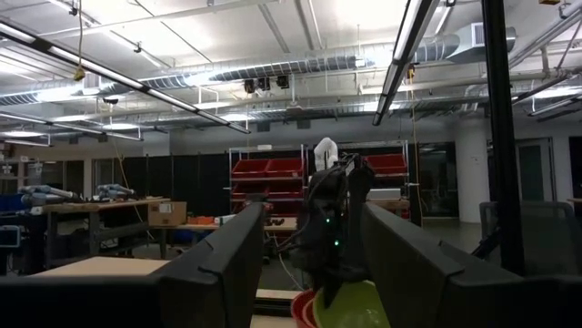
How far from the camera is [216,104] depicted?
15.397 feet

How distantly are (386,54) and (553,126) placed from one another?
370.7 centimetres

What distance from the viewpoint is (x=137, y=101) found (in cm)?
486.7

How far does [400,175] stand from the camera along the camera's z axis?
142.56 inches

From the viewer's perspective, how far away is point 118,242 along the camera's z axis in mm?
3530

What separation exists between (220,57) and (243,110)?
4.377 feet

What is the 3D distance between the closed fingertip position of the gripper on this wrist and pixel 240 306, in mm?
48

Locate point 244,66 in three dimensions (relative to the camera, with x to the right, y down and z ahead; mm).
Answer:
(-594, -1217, 3564)

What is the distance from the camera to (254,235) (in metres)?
0.082

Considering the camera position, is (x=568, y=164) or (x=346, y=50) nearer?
(x=346, y=50)

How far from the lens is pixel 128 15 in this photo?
2.876 metres

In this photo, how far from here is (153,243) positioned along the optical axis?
3.590m

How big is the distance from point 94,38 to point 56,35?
1.097 ft

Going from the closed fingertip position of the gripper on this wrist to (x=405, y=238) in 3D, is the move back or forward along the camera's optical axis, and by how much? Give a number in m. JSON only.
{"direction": "back", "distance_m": 0.033}

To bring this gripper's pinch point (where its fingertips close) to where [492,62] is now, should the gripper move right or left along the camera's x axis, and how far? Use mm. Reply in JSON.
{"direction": "right", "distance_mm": 443}

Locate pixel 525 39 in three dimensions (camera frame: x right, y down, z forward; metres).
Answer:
(2.681, -1.465, 3.363)

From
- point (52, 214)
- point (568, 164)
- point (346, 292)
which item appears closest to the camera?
point (346, 292)

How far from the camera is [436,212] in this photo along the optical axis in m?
4.845

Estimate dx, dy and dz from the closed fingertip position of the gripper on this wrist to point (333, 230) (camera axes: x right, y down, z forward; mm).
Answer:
(69, 106, 472)

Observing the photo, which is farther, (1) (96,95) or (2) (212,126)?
(2) (212,126)

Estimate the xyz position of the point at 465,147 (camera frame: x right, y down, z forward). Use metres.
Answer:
(2.939, -0.332, 4.996)

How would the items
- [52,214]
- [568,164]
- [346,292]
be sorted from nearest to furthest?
[346,292]
[52,214]
[568,164]

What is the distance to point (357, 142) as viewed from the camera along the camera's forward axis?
4.991m

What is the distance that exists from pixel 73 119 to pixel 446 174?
6333mm

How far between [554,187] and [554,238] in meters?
4.211

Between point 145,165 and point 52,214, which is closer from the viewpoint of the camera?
point 52,214

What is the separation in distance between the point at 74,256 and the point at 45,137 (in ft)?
9.546
